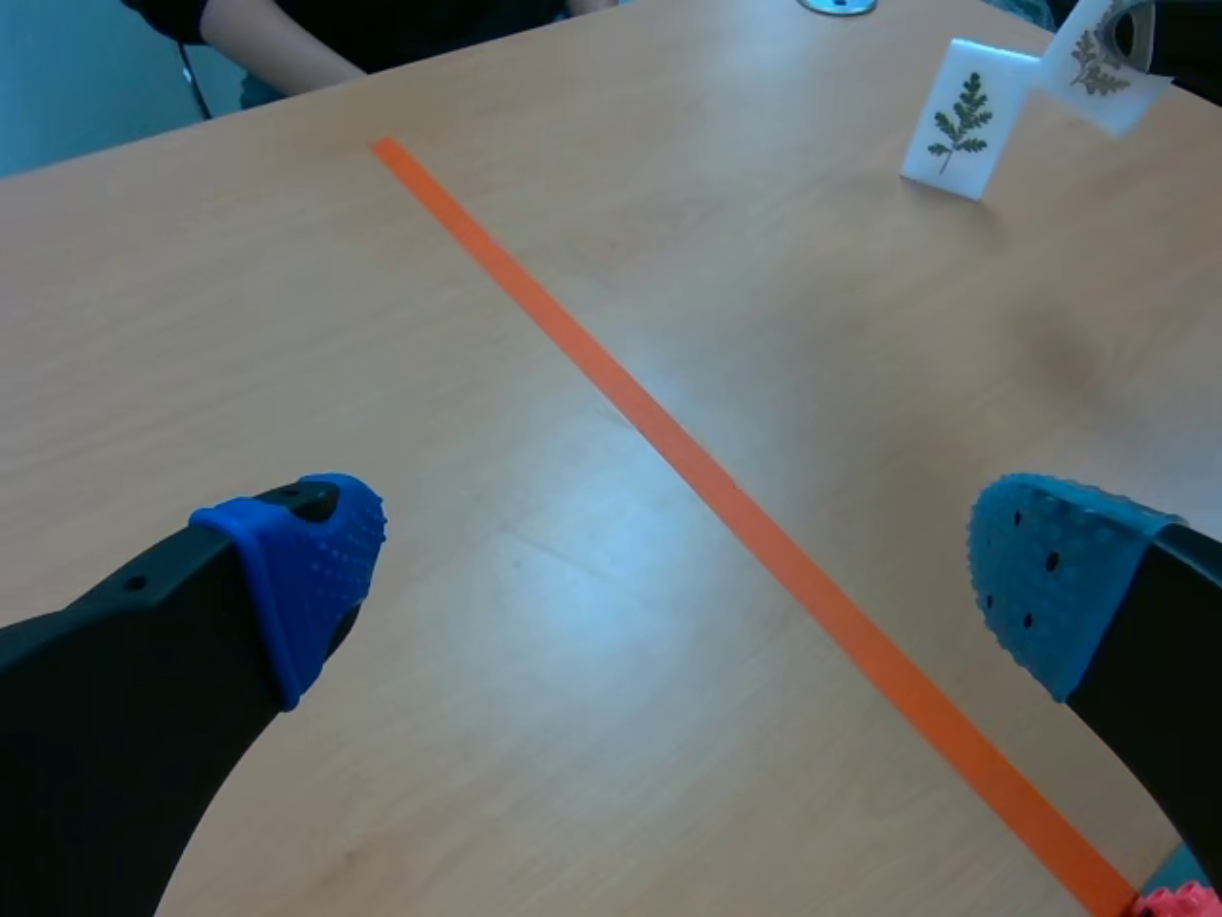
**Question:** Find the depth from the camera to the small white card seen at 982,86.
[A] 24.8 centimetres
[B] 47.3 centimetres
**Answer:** B

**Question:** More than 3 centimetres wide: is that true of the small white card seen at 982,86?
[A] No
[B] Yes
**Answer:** B

